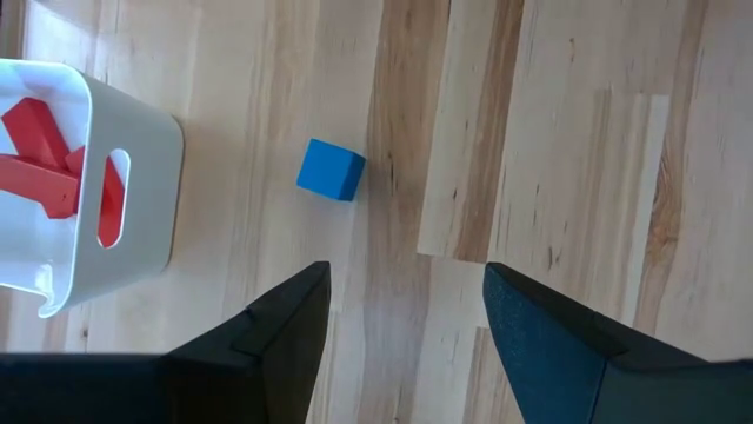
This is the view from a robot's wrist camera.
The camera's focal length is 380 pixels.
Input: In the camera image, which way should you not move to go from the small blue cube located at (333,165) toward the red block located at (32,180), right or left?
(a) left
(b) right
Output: (b) right
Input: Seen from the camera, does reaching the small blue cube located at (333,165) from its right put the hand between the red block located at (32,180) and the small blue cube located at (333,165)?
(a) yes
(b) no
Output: (b) no
